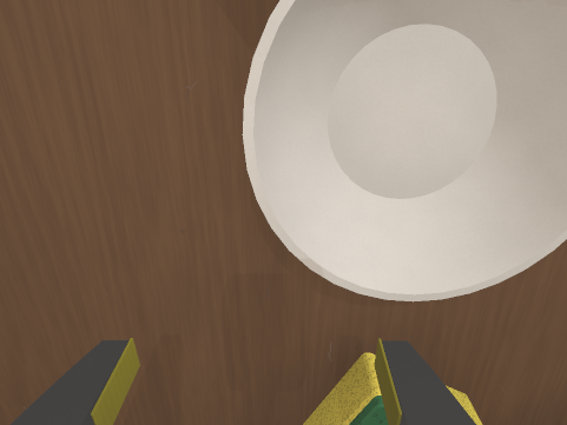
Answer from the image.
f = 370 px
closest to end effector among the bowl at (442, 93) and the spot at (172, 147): the spot at (172, 147)
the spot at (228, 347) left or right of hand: left
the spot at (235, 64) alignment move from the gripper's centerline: 9 mm left / 74 mm up
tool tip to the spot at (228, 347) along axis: 53 mm
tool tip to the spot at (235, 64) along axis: 58 mm
